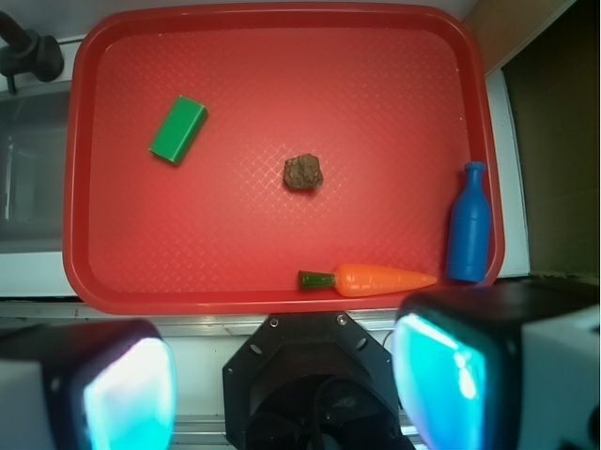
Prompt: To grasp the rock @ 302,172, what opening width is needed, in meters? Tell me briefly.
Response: To grasp the rock @ 302,172, the gripper must open about 0.035 meters.

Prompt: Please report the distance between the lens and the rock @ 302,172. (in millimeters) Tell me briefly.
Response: The rock @ 302,172 sits 286 millimeters from the camera.

